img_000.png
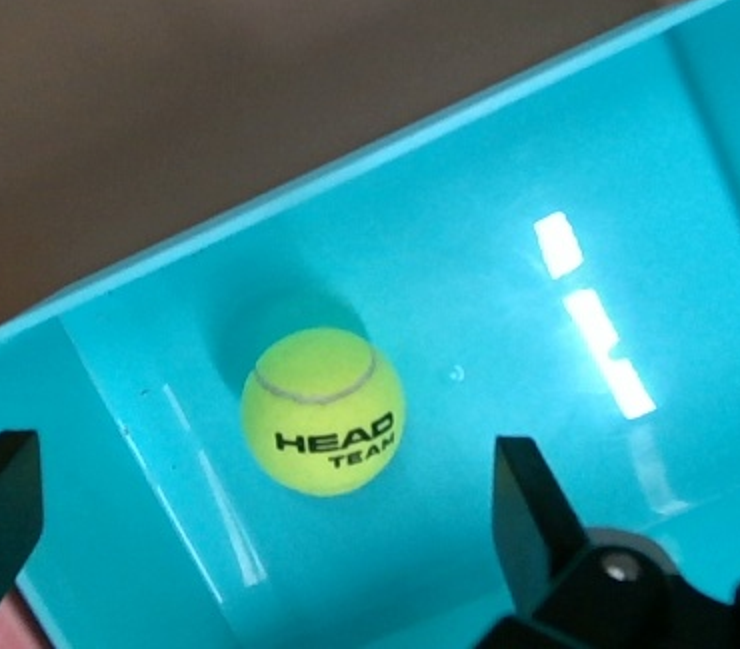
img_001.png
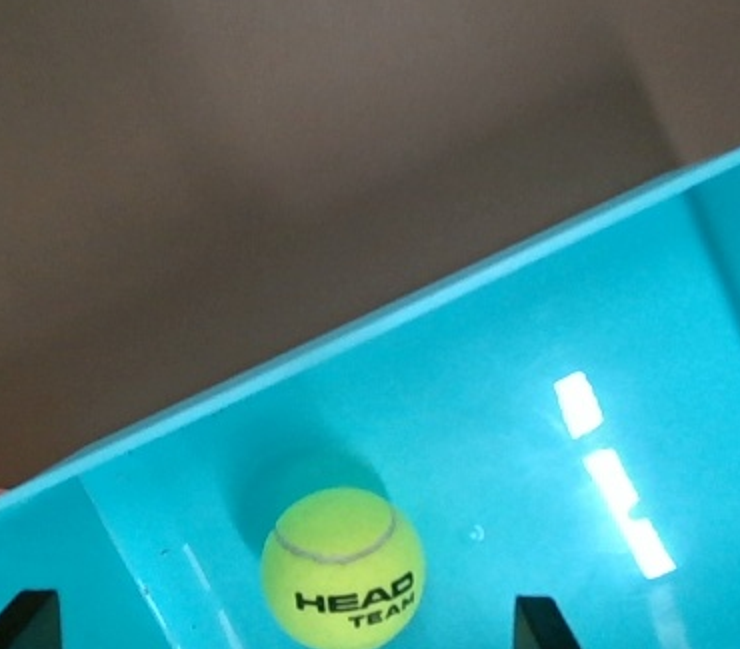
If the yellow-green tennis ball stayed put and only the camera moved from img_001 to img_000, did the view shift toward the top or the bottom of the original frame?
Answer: the bottom
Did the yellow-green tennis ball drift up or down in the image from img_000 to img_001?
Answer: down
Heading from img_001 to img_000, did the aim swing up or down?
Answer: down
